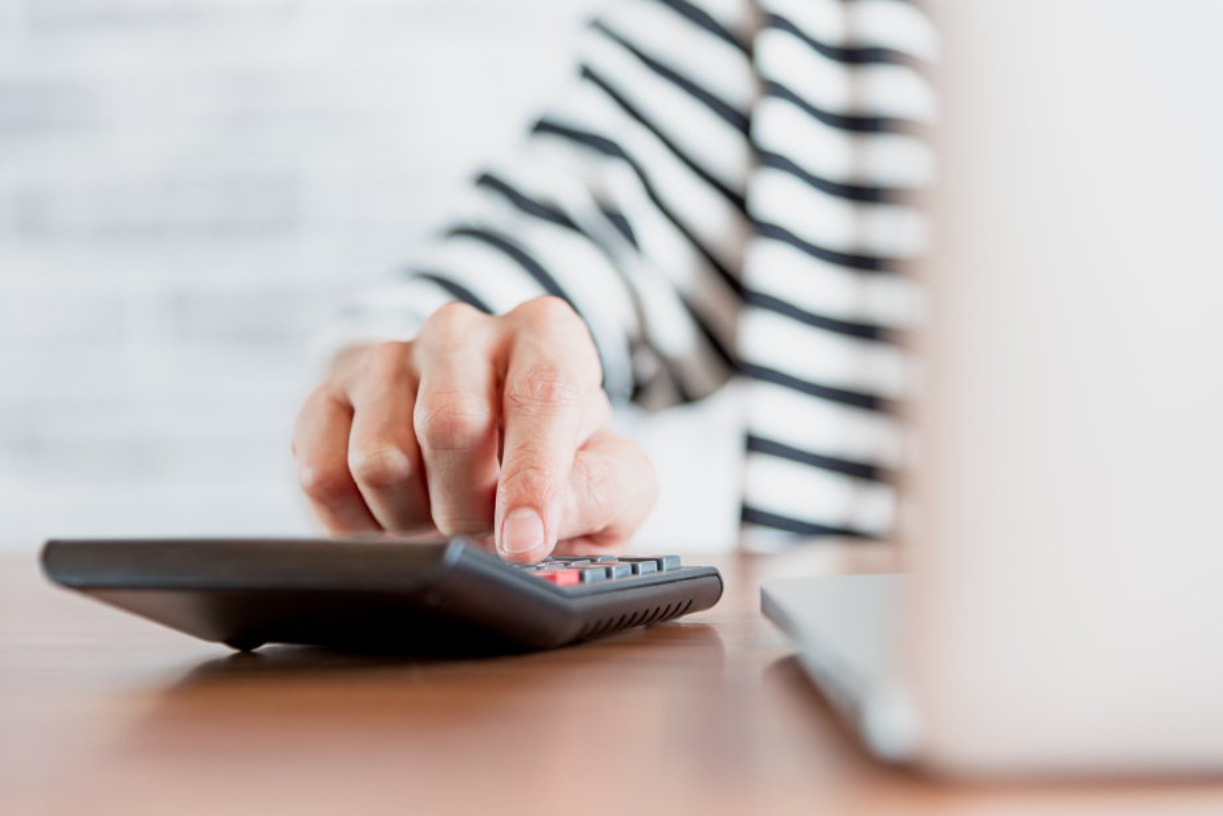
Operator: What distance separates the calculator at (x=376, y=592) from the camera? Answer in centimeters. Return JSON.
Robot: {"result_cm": 35.4}
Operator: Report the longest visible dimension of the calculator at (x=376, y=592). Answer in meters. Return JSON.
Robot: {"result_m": 0.170}
